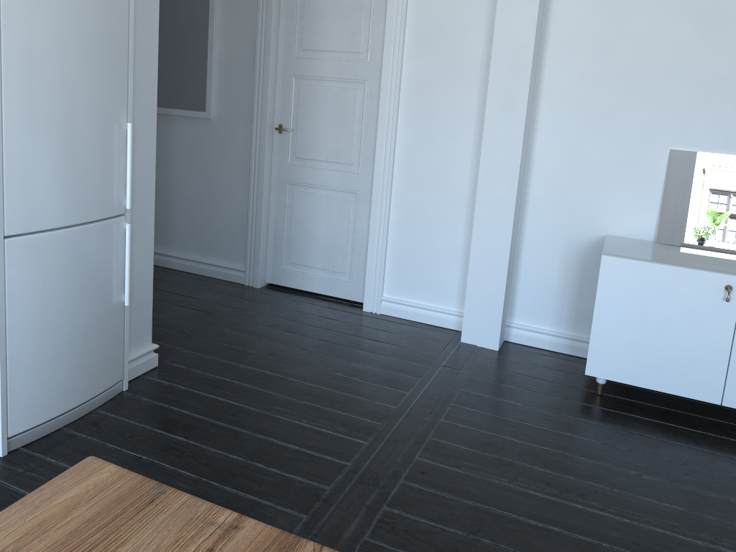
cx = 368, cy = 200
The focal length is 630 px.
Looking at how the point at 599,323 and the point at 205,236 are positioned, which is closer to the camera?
the point at 599,323

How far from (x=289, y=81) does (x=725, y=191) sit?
268 centimetres

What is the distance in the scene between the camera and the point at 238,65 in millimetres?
4332

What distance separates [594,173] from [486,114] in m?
0.69

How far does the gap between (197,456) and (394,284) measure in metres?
1.92

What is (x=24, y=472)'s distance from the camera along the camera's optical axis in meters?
2.22

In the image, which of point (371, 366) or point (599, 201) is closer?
point (371, 366)

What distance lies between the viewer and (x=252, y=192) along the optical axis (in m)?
4.38

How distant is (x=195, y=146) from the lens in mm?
4553

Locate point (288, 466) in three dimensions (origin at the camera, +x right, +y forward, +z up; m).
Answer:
(-0.30, 2.38, -1.00)

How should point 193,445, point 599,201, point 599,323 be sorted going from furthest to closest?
1. point 599,201
2. point 599,323
3. point 193,445

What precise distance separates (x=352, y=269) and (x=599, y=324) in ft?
5.58

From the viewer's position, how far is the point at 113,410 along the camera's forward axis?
269 cm

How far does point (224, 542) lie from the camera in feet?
3.16

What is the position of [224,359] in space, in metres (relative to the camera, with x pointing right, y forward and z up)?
(-0.74, 3.27, -0.82)

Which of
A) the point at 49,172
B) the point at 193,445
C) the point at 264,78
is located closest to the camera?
the point at 49,172

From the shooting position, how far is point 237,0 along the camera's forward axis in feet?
14.0

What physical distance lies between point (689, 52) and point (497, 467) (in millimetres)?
2292

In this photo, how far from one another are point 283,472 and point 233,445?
271 millimetres

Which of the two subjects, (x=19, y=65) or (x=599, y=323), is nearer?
(x=19, y=65)

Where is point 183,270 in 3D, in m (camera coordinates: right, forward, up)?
(-1.37, 4.70, -0.52)

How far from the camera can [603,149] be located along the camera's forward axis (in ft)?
11.5

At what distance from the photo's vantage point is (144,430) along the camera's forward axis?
8.35 feet
